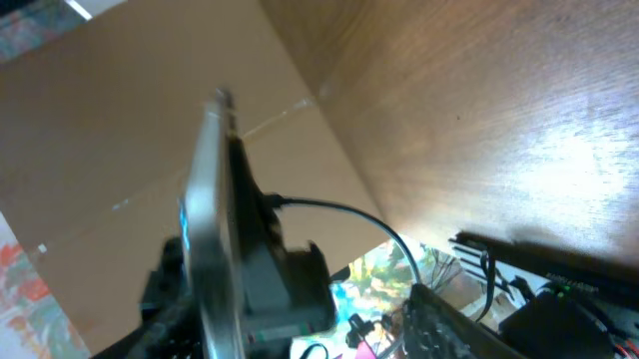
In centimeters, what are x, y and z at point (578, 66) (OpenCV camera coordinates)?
(16.0, -6.9, 19.6)

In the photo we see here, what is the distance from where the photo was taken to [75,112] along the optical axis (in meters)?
0.745

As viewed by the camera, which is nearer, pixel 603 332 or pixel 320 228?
pixel 603 332

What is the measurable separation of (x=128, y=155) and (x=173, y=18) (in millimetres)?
340

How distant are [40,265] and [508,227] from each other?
0.952m

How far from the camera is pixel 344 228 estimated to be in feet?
2.670

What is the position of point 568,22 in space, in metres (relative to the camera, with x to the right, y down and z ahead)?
(0.148, -0.092, 0.189)

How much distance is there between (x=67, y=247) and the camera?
753 millimetres

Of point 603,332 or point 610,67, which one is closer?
point 610,67

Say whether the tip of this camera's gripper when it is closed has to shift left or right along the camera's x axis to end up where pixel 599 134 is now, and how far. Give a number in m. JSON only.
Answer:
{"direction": "right", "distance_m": 0.183}

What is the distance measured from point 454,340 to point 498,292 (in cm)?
38.0

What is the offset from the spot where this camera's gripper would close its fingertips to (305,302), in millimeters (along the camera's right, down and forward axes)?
(-6, 28, 69)

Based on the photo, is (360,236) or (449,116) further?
(360,236)

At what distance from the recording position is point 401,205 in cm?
63.5

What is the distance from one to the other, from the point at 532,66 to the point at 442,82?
0.102 m

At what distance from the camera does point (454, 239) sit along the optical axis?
46.3cm

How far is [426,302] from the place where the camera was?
80 mm

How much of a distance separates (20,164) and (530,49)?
97.5cm

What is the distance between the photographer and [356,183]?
0.822 meters

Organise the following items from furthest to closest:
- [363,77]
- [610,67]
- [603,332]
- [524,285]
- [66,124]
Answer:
[66,124]
[363,77]
[524,285]
[603,332]
[610,67]

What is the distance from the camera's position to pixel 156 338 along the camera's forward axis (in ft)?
0.199

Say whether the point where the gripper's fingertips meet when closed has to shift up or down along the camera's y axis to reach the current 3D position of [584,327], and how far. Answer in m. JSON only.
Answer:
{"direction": "down", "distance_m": 0.082}

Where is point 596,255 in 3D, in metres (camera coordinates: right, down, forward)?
(0.229, 0.063, 0.263)

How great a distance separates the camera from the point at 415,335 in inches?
3.43

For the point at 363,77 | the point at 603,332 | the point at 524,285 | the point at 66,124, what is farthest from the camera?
the point at 66,124

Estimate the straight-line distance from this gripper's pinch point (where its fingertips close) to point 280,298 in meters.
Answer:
0.067

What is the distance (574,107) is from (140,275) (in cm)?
86.2
